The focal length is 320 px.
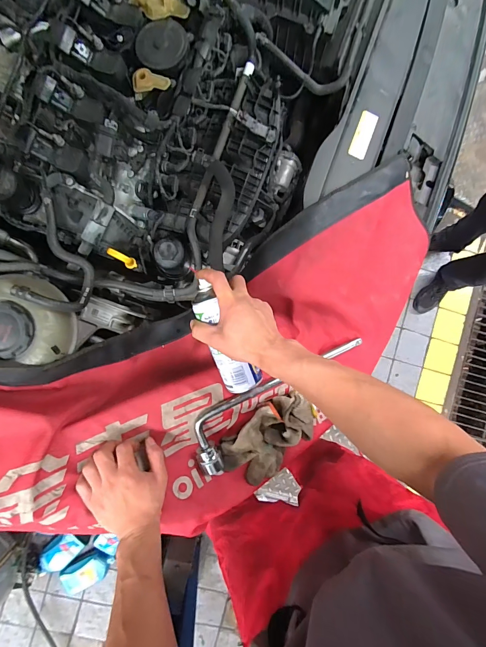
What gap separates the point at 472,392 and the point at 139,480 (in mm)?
1671

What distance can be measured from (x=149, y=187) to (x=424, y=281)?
4.384 ft

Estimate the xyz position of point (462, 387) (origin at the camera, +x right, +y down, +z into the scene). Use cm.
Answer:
(105.5, 30.8, 152.3)

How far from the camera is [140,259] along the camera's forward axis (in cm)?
57.3

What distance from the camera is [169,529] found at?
0.529 m

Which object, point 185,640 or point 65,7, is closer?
point 65,7

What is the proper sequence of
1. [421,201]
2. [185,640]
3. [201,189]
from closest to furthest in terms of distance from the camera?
[201,189] < [421,201] < [185,640]

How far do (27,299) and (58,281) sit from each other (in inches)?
4.43

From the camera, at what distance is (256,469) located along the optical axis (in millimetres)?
562

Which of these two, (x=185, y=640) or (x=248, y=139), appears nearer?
(x=248, y=139)

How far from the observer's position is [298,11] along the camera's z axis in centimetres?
55.5

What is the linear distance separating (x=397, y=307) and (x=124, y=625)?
0.641 m

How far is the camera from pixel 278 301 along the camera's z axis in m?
0.562

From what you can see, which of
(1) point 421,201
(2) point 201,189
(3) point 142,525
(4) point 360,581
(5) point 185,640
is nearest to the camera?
(4) point 360,581

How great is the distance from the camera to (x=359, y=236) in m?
0.588

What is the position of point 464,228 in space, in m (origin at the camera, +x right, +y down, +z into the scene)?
(0.830, -0.354, 1.187)

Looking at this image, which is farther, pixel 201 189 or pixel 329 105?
pixel 329 105

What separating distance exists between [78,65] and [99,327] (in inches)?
16.78

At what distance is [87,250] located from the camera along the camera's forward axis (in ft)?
1.704

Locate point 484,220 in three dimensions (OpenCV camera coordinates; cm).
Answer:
(82.3, -35.1, 108.0)

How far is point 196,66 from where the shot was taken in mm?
507

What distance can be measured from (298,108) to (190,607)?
150.3 centimetres

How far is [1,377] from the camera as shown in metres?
0.447
